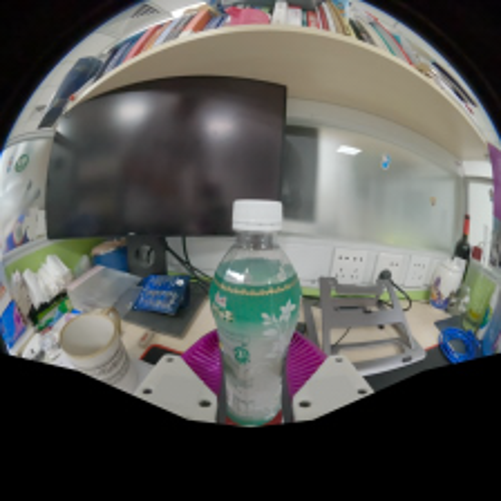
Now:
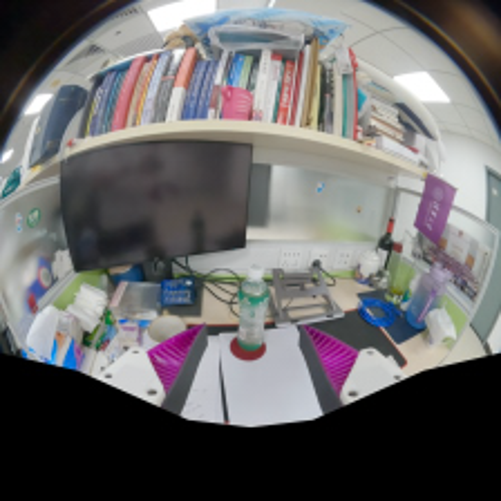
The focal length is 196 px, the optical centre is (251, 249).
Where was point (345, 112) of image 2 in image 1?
[388, 47]
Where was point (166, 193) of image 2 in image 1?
[158, 136]
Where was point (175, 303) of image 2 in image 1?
[151, 307]
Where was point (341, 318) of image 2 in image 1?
[420, 361]
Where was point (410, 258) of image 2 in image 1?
[488, 267]
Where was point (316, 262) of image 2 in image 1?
[385, 274]
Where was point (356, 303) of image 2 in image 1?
[437, 336]
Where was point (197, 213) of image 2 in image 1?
[200, 167]
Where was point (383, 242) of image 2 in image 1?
[460, 248]
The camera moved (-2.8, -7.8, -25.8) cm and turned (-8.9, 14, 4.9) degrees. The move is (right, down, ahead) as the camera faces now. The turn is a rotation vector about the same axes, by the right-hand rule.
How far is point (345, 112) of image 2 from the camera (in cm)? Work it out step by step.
Match in image 1: (388, 47)
Lens distortion: too large to triangulate
Estimated depth: about 34.0 cm
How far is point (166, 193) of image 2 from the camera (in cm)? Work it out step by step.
Match in image 1: (158, 136)
Lens distortion: too large to triangulate
Estimated depth: about 45.2 cm
